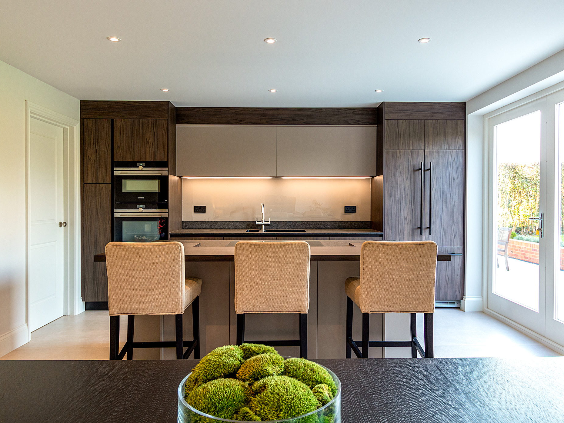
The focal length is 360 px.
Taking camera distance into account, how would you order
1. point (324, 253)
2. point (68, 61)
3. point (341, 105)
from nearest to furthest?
point (324, 253)
point (68, 61)
point (341, 105)

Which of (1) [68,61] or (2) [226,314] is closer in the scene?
(2) [226,314]

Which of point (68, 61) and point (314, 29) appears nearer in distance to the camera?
point (314, 29)

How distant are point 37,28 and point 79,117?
1906 mm

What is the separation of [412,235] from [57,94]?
14.1 ft

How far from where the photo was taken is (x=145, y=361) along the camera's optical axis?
0.81 m

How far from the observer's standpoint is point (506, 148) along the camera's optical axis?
3947 mm

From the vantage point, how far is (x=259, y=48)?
9.26 feet

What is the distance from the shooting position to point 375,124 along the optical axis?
4570 mm

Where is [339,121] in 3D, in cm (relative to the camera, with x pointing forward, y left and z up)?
(454, -72, 112)

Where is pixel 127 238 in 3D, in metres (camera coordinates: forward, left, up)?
(4.29, 1.85, -0.32)

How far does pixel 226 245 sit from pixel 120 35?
1717 millimetres

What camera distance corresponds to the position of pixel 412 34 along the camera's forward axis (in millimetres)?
2586

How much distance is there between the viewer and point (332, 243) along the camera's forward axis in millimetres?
3189

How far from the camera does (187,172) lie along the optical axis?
14.7 ft

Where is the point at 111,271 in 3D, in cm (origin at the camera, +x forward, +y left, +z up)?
(204, 97, -34)

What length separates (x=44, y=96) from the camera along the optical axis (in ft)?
11.8

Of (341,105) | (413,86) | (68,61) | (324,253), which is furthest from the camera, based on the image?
(341,105)

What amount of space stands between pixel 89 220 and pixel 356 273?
10.8 ft

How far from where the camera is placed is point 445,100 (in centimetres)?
428

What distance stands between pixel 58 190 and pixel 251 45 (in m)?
2.78

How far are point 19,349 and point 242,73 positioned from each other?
3168mm

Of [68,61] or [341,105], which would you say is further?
[341,105]
